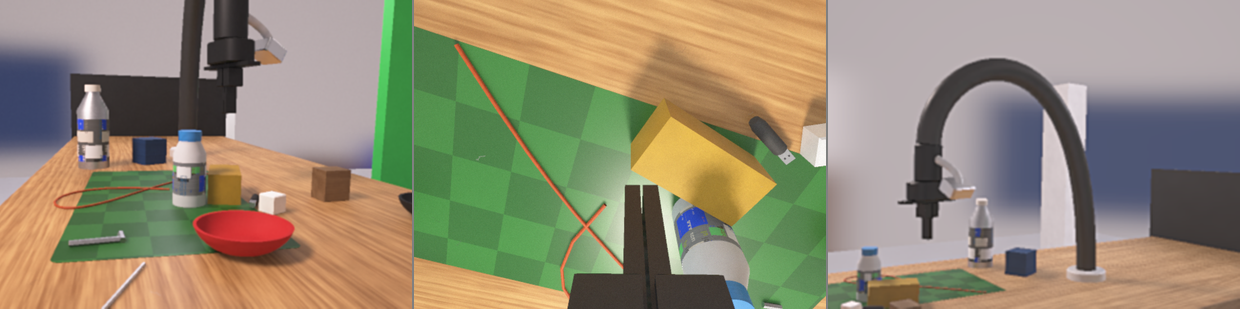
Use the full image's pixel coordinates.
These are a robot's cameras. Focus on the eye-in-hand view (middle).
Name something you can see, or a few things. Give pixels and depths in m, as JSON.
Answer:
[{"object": "bottle", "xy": [712, 252], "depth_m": 0.188}, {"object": "plug", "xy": [771, 139], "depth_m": 0.210}, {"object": "cube", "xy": [821, 144], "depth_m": 0.199}, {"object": "block", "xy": [698, 164], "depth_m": 0.189}]

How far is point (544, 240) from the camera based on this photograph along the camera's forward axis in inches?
10.97

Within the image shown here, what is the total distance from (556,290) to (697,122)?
23.4cm

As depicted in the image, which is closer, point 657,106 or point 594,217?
point 657,106

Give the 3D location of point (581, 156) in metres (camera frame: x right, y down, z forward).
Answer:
(-0.031, 0.002, 0.235)

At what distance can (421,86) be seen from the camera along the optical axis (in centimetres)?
21.3

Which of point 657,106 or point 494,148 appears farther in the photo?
point 494,148

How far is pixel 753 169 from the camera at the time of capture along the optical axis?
7.47 inches

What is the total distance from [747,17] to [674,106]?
7.1cm

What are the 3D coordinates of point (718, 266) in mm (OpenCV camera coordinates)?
(62, 71, 182)

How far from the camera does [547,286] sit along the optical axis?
30.9 centimetres

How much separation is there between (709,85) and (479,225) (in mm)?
237

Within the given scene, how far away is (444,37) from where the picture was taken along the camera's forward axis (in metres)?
0.197

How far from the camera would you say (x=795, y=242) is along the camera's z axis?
10.64 inches

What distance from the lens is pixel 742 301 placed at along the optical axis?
16.5 centimetres

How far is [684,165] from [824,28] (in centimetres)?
12.6

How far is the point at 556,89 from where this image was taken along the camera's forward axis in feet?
0.691

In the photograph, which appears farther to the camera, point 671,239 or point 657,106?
point 671,239
